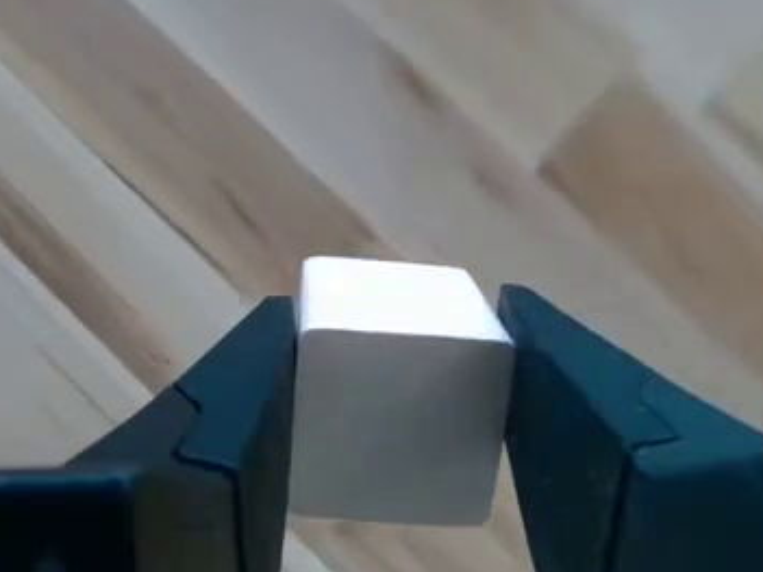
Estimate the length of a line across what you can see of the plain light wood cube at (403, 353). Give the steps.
Real size ≈ 3.9 cm
Edges: (392, 520), (409, 264)
Size in pixels = √((409 − 392)² + (520 − 264)²) = 257 px
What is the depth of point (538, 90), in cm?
20.7
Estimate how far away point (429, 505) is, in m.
0.099
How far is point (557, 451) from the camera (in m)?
0.073
